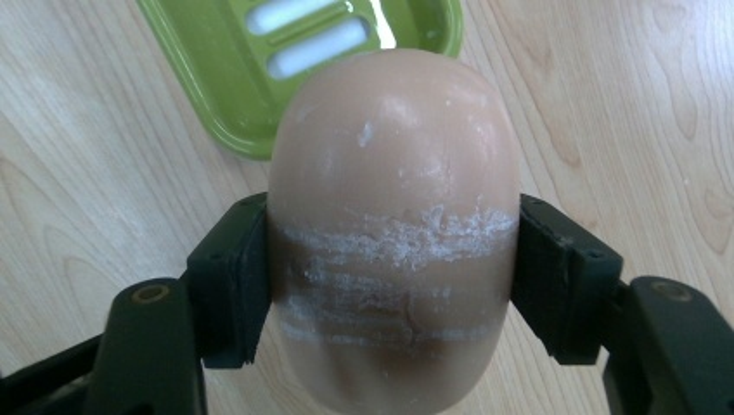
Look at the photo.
1. Which is closer: the spot at pixel x=218, y=61, the spot at pixel x=96, y=75?
The spot at pixel x=218, y=61.
2. Along the viewing direction, how far away is the spot at pixel x=478, y=142, in centimetres?
6.7 cm.
3. Find the depth of the spot at pixel x=179, y=197. (Unit: centimetres)
15.9 cm.
